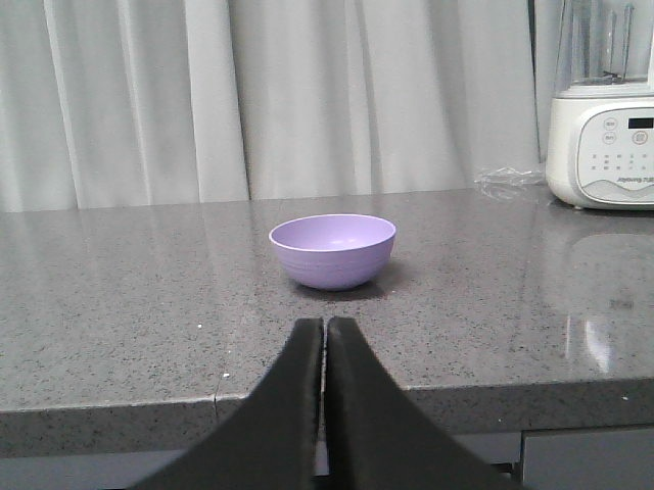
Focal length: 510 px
Q: Tell me how far the end effector's fingertips are from the bowl at <332, 252>.
Options: 35.1 cm | 16.5 cm | 159.7 cm | 74.9 cm
A: 35.1 cm
